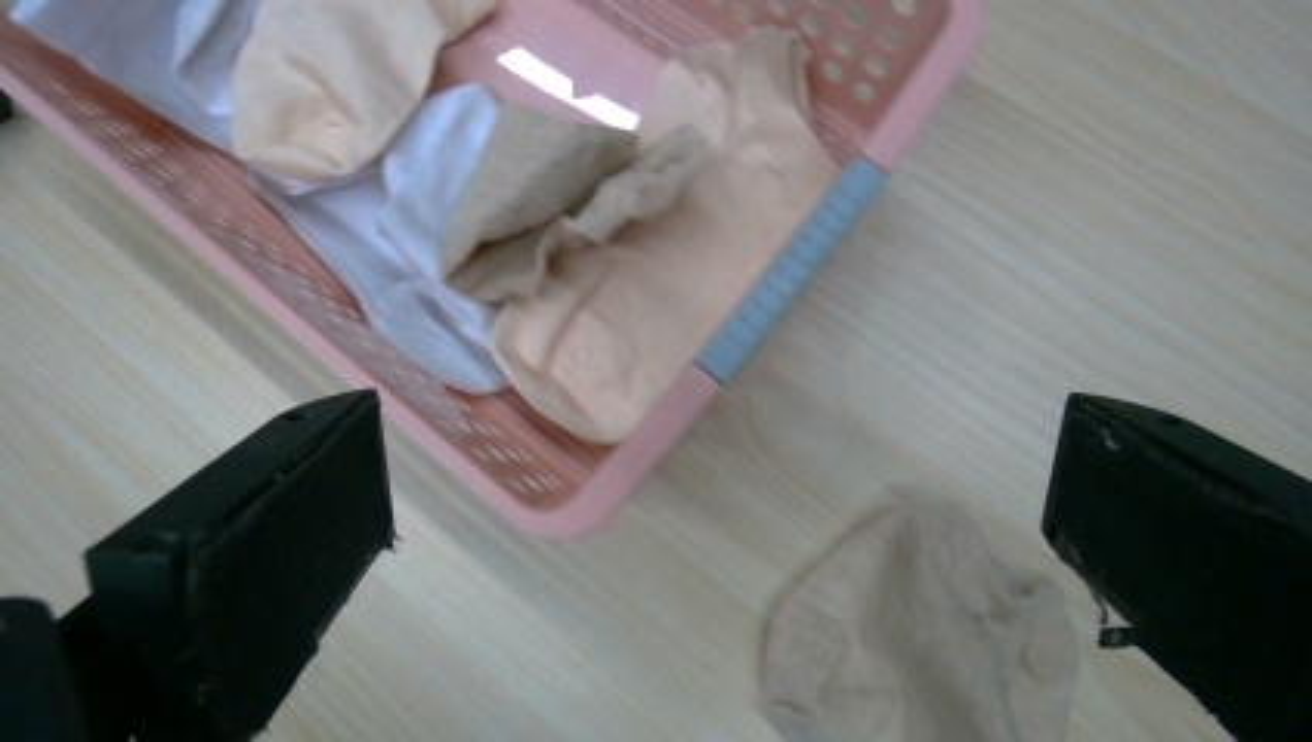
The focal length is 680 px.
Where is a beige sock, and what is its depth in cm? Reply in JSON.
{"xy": [923, 638], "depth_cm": 25.2}
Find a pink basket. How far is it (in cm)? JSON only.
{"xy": [889, 44], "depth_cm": 23.8}
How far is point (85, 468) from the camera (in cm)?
28.4
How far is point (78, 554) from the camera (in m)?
0.278
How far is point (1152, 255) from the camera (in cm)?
27.1
